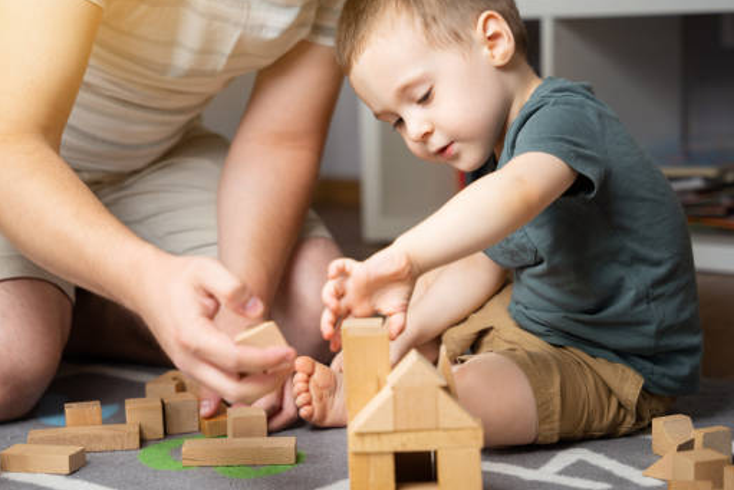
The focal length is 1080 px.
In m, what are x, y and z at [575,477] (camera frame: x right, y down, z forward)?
(0.20, 0.22, 1.04)

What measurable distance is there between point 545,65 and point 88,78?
46.9 inches

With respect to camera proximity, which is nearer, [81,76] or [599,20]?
[81,76]

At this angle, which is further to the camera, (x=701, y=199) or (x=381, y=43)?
(x=701, y=199)

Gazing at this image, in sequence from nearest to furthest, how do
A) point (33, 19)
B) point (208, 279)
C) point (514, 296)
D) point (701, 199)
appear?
point (208, 279)
point (33, 19)
point (514, 296)
point (701, 199)

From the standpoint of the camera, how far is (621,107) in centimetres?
251

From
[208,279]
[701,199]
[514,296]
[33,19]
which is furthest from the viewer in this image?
[701,199]

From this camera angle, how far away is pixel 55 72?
1.05 metres

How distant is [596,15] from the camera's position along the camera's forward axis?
2180 millimetres

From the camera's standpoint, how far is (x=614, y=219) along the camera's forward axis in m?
1.16

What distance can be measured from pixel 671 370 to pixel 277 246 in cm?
48

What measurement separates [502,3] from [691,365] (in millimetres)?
451

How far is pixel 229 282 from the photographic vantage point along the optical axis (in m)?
0.84

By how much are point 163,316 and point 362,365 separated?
0.56ft

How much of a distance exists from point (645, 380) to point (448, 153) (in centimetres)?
33

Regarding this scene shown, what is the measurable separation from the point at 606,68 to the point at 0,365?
1614mm

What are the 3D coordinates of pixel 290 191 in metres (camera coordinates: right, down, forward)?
(-0.10, -0.07, 1.36)

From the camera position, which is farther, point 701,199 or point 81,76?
point 701,199

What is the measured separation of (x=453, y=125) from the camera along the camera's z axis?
1.14 metres

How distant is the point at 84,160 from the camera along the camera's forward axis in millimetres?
1456

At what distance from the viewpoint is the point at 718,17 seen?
2.64m

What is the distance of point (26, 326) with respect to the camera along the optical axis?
1284 millimetres

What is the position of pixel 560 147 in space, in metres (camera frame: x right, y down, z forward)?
(0.18, -0.09, 1.01)
